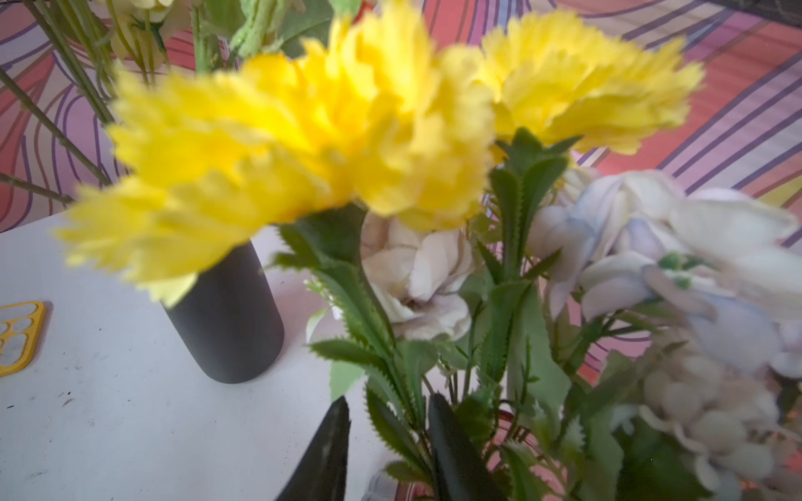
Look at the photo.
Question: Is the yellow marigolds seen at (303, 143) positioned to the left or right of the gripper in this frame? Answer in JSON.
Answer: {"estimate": "left"}

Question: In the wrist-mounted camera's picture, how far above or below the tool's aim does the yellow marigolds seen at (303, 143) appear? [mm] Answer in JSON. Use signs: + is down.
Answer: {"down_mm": -81}

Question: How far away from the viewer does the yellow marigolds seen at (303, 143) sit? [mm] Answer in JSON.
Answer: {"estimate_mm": 54}

